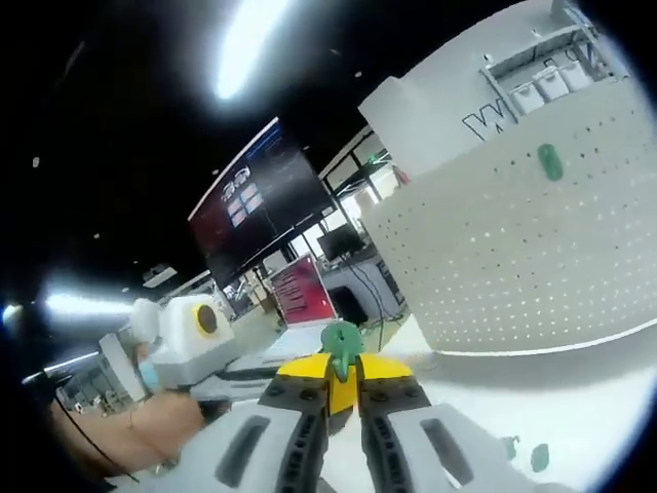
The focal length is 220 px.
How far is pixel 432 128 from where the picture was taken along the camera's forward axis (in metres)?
2.184

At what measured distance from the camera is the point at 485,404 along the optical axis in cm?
23.6

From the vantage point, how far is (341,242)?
9.870 feet

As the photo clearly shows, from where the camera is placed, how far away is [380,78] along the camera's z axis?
210.4 cm

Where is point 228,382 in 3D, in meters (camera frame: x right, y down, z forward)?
(-0.077, 0.089, 0.115)

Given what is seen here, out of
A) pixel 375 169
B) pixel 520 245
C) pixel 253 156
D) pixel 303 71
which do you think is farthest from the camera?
pixel 375 169

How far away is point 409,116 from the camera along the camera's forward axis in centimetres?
227.7

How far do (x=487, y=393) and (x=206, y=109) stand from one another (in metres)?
2.527

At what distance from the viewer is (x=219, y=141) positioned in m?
2.012

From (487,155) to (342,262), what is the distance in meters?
2.754

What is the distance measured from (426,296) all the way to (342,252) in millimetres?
2623

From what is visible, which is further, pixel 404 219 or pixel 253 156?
pixel 253 156

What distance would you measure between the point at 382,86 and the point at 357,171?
6.586 feet

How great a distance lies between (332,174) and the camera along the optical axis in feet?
15.385

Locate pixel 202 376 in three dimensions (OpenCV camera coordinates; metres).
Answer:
(-0.098, 0.088, 0.112)

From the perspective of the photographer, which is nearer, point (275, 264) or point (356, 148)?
point (356, 148)

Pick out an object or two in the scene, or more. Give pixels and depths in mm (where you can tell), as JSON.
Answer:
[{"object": "plate", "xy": [513, 247], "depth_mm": 230}, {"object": "hook", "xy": [339, 344]}, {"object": "table", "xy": [575, 401]}]

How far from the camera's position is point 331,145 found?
142.77 inches
